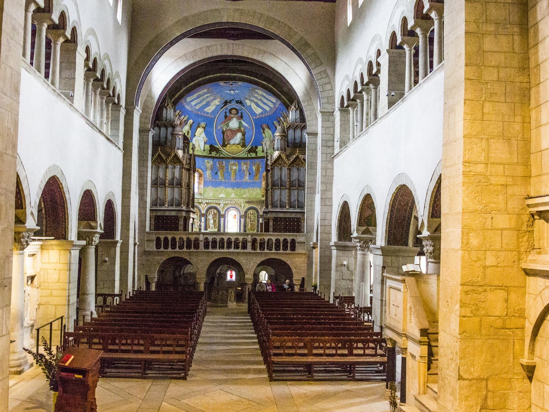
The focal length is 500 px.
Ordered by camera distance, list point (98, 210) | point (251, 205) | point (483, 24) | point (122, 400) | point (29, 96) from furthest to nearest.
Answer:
1. point (251, 205)
2. point (98, 210)
3. point (29, 96)
4. point (122, 400)
5. point (483, 24)

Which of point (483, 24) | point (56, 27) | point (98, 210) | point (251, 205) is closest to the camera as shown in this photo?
point (483, 24)

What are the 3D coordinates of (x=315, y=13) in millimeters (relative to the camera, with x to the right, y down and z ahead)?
(1824, -8506, 22191)

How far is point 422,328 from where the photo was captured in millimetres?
7213

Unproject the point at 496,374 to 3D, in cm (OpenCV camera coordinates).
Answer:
(283, 215, 643)

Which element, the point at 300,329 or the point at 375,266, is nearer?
the point at 300,329

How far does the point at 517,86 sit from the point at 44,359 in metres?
7.95

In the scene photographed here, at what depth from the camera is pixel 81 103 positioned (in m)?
15.1

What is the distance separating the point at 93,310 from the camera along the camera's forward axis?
16.8m

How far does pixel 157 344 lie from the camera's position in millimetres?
10866

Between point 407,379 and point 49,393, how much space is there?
21.2 ft

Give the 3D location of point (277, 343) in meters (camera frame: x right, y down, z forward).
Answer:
(0.07, 3.12, 11.43)

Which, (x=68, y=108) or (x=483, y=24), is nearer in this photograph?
(x=483, y=24)

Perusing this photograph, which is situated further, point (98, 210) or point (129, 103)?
point (129, 103)

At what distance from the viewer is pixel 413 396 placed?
7662 mm

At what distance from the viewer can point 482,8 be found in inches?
261

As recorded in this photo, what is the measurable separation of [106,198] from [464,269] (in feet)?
47.6

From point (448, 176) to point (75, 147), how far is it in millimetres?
11095

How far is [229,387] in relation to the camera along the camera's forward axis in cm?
1016

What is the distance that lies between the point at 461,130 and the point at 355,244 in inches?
508

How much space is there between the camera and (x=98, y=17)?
1654cm

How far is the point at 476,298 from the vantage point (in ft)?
21.1

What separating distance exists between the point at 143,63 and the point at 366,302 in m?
13.3
